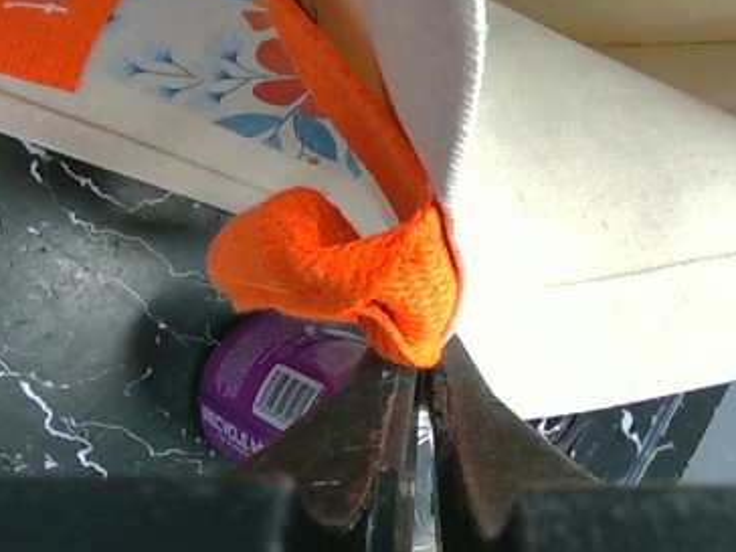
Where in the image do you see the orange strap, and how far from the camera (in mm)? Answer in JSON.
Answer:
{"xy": [342, 280], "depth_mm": 100}

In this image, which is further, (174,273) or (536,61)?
(174,273)

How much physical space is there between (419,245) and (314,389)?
169 millimetres

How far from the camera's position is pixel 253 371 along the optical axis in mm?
293

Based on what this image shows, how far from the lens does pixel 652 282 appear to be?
0.168 metres

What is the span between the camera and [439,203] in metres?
0.102

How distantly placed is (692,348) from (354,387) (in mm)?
93

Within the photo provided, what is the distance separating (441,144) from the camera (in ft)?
0.309

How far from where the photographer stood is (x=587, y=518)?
3.3cm

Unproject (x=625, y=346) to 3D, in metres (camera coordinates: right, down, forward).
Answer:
(0.055, 0.015, 0.166)

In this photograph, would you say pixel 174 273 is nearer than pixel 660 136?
No

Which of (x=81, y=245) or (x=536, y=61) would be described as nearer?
(x=536, y=61)

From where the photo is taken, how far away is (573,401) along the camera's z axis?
0.535 ft

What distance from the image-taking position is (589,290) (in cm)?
16.8

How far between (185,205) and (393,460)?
237mm

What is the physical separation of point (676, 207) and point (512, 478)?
0.113 m

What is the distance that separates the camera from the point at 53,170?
10.94 inches

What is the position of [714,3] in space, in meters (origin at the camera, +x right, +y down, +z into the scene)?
(0.112, -0.088, 0.243)
